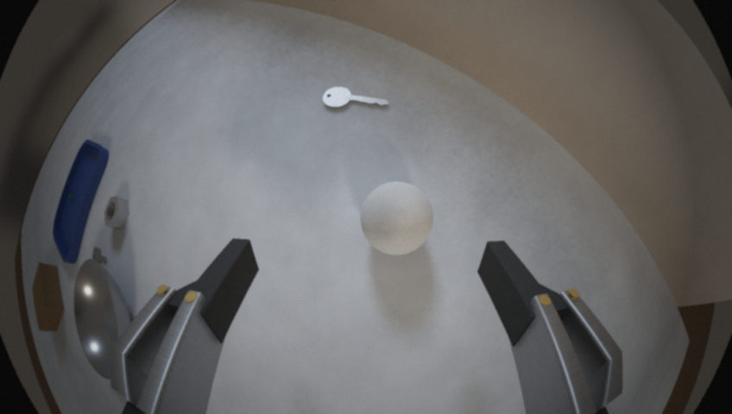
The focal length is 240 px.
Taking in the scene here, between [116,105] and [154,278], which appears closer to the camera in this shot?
[154,278]

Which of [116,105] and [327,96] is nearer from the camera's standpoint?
[327,96]

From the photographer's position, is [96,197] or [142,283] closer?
[142,283]

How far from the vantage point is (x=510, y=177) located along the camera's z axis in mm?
170

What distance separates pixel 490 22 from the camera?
19.3 cm

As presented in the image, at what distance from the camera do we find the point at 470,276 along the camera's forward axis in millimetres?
149

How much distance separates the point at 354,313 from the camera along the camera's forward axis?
144mm

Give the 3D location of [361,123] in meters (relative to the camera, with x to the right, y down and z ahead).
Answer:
(-0.004, -0.067, 0.186)

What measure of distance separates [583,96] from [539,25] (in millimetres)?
96

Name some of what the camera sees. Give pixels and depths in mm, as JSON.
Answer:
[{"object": "nut", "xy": [119, 214], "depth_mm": 154}, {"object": "bowl", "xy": [117, 309], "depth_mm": 109}, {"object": "ball", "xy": [396, 218], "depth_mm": 119}, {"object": "key", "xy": [345, 97], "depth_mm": 191}]

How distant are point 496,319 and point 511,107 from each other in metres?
0.192

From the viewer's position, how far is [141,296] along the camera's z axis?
0.143 meters

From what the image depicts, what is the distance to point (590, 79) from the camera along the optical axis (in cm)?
15.3

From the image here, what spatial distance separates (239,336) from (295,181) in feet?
0.403

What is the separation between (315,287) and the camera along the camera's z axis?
0.149 m

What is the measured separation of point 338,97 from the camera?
0.191m

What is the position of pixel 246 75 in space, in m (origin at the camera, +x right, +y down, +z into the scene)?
(-0.129, -0.142, 0.212)
